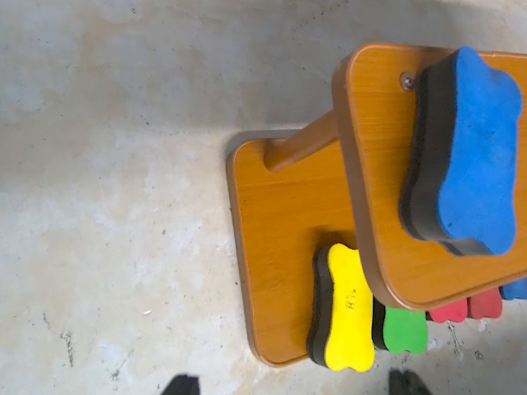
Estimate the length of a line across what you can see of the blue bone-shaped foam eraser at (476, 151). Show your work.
Actual size ≈ 3.9 cm
Edges: (413, 149), (516, 153)
Size in the image = √((516 − 413)² + (153 − 149)²) = 103 px
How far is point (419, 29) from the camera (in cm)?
40.7
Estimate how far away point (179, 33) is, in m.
0.288
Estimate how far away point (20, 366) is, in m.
0.208
